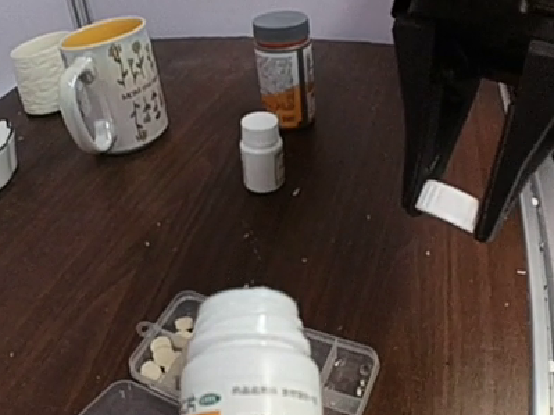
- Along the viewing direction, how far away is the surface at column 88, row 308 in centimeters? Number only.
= 29.5
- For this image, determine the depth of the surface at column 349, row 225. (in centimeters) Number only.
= 34.1
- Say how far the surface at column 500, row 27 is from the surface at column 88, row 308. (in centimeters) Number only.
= 28.9
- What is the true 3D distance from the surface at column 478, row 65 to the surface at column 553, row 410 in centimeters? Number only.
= 18.9
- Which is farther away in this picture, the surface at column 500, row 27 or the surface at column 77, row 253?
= surface at column 77, row 253
